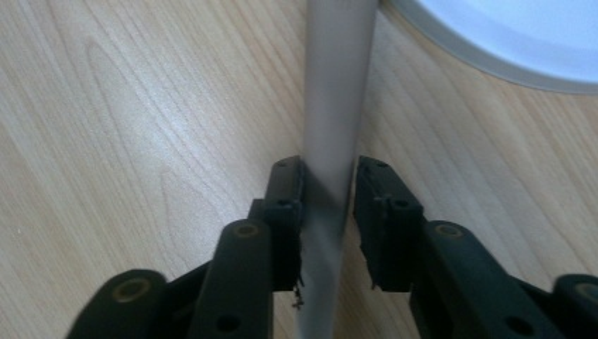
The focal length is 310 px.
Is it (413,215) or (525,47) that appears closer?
(413,215)

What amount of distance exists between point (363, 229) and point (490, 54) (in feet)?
0.270

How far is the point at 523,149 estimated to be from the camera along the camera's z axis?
0.121m

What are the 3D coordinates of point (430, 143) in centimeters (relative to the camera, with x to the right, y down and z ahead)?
(5.3, -1.0, 12.2)

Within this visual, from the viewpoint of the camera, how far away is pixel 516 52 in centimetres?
11.1

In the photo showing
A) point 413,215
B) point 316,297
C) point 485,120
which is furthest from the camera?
point 485,120

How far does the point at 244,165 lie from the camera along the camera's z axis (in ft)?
0.399

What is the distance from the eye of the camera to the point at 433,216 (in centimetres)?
12.2

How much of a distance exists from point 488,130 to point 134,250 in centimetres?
14.9

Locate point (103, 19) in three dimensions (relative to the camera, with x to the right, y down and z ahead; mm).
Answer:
(-78, -60, 122)

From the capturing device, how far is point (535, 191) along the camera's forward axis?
0.121 meters

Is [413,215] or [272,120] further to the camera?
[272,120]

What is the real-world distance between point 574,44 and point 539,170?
1.86 inches

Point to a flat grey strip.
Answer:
(332, 106)

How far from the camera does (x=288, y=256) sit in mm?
77

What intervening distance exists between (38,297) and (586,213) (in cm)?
22.2

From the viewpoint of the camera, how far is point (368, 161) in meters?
0.095

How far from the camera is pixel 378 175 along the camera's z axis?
0.087 m
